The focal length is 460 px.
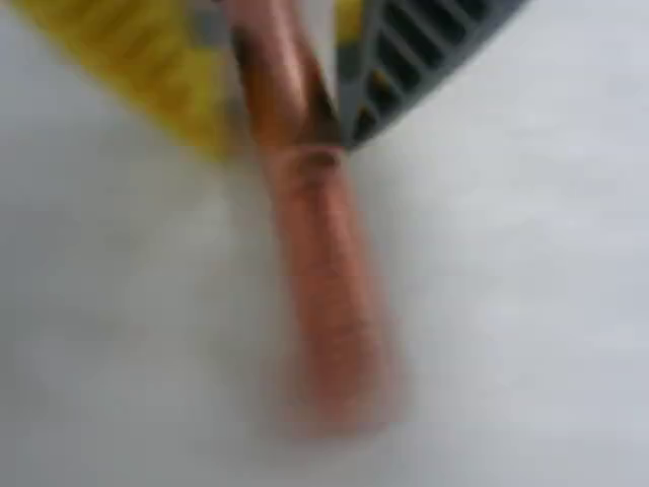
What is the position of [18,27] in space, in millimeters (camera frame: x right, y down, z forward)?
(-73, -51, 108)

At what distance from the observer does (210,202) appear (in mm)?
128

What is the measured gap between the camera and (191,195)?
12.7cm

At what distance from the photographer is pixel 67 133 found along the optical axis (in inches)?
4.72

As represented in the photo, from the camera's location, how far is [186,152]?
0.122 metres

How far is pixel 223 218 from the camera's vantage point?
13.0 centimetres

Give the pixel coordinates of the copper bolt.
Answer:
(315, 264)

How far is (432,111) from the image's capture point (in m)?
0.116

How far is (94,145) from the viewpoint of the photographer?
0.398 feet

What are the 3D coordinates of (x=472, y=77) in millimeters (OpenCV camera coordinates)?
(36, -41, 113)

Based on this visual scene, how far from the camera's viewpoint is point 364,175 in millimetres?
123
